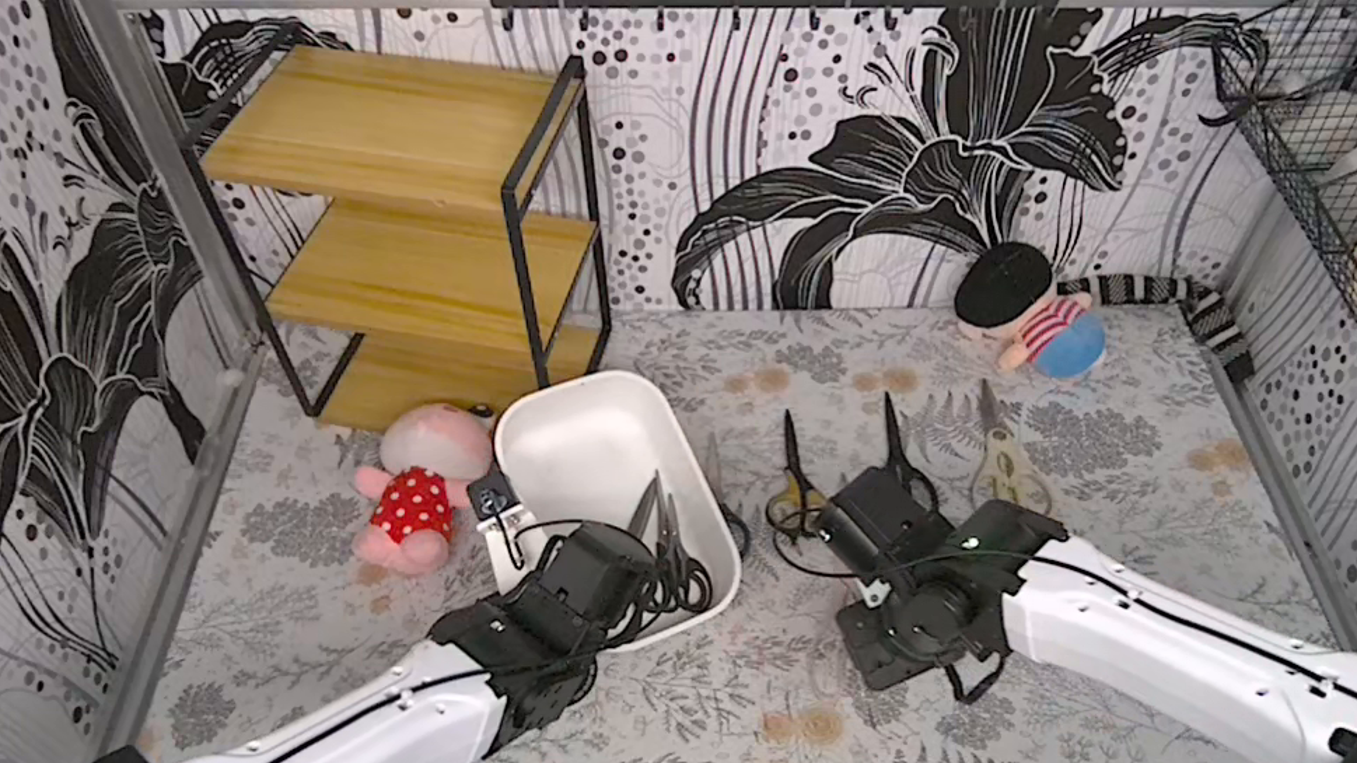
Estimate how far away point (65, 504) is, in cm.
92.4
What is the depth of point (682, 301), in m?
1.268
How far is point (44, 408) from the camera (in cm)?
89.0
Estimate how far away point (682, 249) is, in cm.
121.5
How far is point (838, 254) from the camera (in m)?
1.218
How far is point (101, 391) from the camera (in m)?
0.978
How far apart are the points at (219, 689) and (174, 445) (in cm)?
31.3
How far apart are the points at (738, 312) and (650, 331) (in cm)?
11.7
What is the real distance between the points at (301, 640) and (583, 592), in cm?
44.6
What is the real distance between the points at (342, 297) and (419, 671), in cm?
53.0
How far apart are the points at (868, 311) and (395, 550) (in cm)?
62.6
